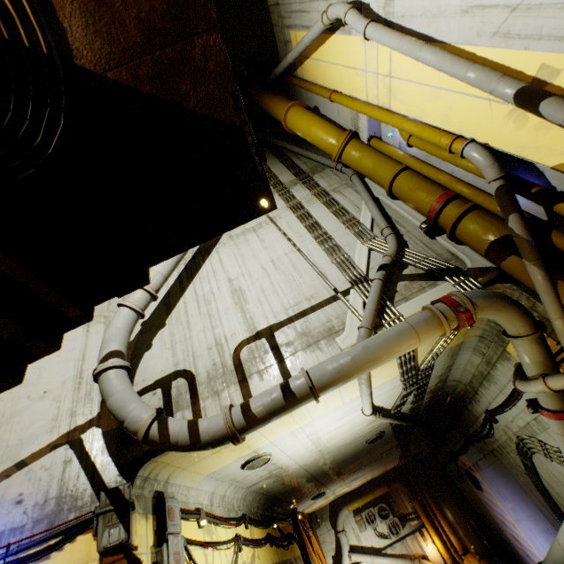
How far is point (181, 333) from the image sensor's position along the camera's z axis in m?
6.96

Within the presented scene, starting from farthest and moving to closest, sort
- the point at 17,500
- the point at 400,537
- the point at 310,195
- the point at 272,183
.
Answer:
the point at 400,537, the point at 272,183, the point at 310,195, the point at 17,500

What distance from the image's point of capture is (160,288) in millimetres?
6840

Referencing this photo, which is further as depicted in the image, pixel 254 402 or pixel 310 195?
pixel 310 195

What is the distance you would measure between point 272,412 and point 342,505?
18.0m

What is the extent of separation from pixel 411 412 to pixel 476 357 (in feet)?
11.2

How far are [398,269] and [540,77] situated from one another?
3747 millimetres

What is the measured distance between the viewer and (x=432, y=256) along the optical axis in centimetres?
649

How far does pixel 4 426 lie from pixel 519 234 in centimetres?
957

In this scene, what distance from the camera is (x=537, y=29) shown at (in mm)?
3525

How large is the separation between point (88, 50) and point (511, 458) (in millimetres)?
12872

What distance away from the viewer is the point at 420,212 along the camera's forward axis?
6905 mm

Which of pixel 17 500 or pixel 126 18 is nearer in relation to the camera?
pixel 126 18

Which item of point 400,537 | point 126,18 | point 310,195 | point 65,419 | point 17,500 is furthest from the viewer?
point 400,537

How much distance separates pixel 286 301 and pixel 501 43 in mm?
5561

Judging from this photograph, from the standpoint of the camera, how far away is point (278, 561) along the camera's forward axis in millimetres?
9884

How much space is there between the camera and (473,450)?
10.8 m

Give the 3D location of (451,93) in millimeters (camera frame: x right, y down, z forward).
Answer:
(2996, -3327, 4997)

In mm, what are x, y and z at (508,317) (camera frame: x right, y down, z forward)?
(4016, 636, 5034)

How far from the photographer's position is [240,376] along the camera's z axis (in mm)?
5815

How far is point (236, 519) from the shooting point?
816cm

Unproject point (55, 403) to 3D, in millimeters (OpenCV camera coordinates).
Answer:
(-4589, 2450, 5754)

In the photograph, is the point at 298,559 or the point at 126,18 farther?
the point at 298,559
